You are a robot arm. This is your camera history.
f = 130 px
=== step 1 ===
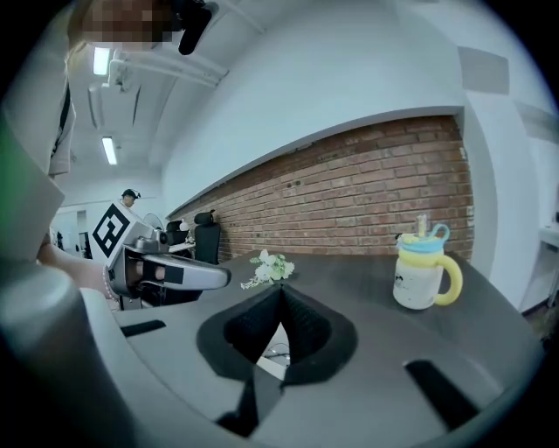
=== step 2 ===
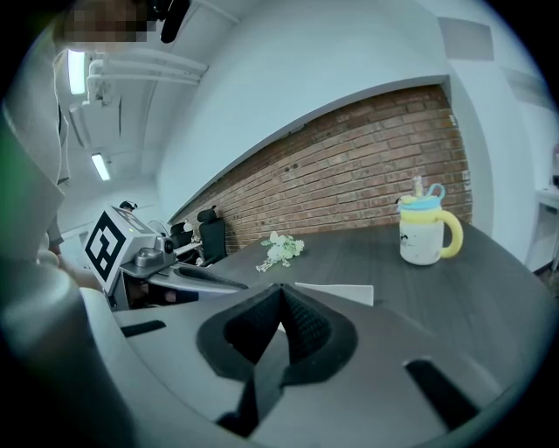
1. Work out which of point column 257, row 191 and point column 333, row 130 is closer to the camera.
Point column 333, row 130
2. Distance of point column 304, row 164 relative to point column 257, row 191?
46.8 cm
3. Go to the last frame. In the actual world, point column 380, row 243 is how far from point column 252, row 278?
47.5 cm
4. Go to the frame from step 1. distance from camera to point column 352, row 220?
69.9 cm
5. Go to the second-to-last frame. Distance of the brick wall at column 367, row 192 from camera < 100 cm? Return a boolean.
True
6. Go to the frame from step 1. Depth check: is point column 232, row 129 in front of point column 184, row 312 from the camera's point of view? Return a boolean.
False
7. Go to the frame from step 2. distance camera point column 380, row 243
39.8 cm
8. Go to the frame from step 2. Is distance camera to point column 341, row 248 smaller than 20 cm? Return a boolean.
False
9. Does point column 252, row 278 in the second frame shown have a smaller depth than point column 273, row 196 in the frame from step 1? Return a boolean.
True
